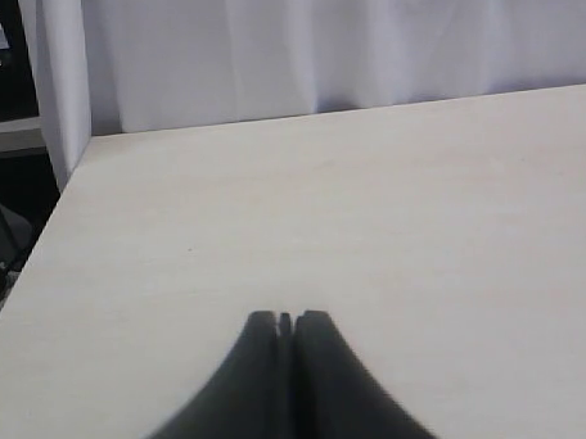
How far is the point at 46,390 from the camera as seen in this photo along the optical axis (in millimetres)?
388

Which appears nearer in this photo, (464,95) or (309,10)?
(309,10)

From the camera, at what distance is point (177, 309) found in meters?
0.44

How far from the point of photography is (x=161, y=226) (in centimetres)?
52.8

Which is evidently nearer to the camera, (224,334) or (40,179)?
(224,334)

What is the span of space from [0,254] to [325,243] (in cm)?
118.5

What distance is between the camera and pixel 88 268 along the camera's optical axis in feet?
1.60

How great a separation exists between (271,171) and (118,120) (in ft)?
0.66

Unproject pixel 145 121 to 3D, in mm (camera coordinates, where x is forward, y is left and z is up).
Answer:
(681, 158, 106)

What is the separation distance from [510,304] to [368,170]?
0.672 ft

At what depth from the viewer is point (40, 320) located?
1.455 feet

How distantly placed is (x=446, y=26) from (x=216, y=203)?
30.4cm

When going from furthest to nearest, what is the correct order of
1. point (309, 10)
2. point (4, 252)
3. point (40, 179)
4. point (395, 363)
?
1. point (4, 252)
2. point (40, 179)
3. point (309, 10)
4. point (395, 363)

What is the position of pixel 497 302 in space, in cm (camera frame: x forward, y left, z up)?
(41.3, -13.4, -5.4)

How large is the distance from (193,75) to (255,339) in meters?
0.58

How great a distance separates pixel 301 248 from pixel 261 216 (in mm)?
59

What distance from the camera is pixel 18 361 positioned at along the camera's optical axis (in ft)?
1.35

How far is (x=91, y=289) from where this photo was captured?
0.47 metres

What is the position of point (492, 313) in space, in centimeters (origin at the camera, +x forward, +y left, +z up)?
(40.4, -12.7, -6.0)

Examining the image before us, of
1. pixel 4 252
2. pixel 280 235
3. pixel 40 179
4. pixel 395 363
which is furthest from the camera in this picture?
pixel 4 252

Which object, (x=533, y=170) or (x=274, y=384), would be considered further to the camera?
(x=533, y=170)

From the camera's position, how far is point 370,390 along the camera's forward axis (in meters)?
0.09

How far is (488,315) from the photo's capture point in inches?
15.92
